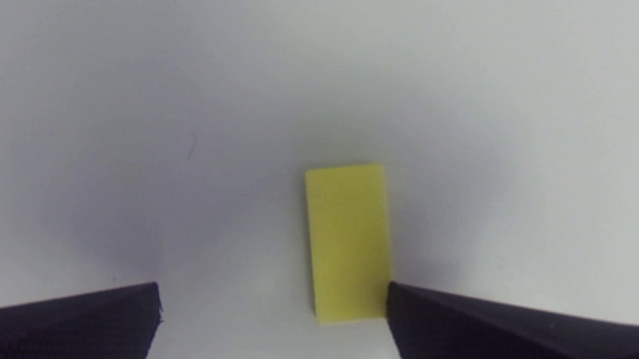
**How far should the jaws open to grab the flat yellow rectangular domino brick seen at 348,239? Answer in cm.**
2.1

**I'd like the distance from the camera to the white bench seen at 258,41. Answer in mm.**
130

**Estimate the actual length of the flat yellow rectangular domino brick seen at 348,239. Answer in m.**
0.042

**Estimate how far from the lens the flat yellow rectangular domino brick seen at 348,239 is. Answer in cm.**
11.7

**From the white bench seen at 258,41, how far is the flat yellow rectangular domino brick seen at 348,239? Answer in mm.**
63

